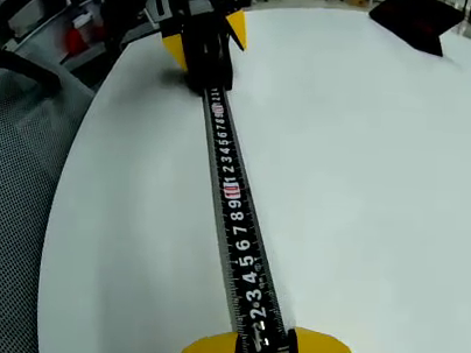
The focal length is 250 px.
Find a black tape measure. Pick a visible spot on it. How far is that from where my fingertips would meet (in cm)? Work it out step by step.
Where the fingertips would meet: at (272, 322), depth ≈ 12.5 cm
Black tape measure: at (252, 296), depth ≈ 12.5 cm
Forward = object depth - fingertip depth = 12.5 - 12.5 = 0.0 cm
Right of the fingertips ≈ -1.1 cm
Down from the fingertips ≈ -1.6 cm
Distance = √(forward² + right² + down²) = √(0.0² + (-1.1)² + (-1.6)²) = 1.9 cm
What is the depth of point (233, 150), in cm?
18.5
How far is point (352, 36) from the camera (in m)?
0.328
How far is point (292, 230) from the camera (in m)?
0.157
